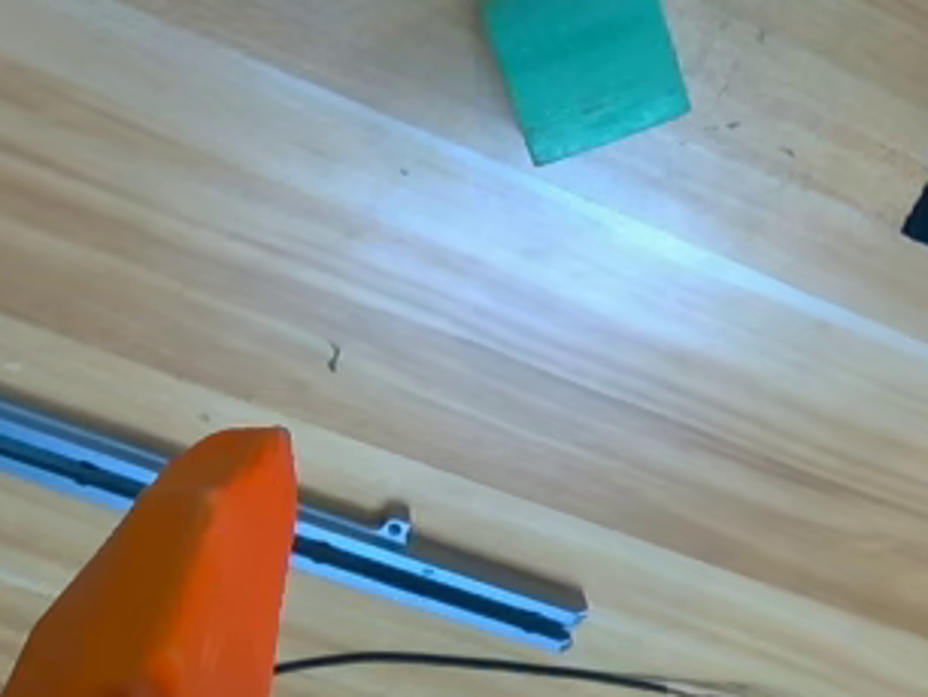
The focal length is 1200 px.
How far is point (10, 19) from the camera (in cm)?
29.8
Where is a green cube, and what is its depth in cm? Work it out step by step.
Position in the image: (580, 37)
Edges: (506, 82), (664, 29)
Span in pixels = √((664 - 506)² + (82 - 29)²) = 167 px
Actual span ≈ 3.9 cm
Depth = focal length × actual span / span in pixels = 1200 × 3.9 / 167 = 28.0 cm
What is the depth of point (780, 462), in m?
0.369
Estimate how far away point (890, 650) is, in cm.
40.0
